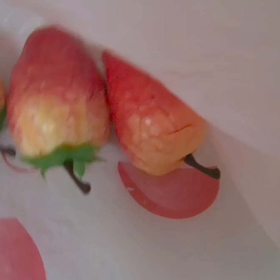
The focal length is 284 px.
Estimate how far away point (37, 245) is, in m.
0.161
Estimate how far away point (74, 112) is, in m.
0.161
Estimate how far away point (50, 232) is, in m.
0.162
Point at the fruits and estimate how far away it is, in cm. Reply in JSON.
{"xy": [51, 103], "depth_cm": 15.9}
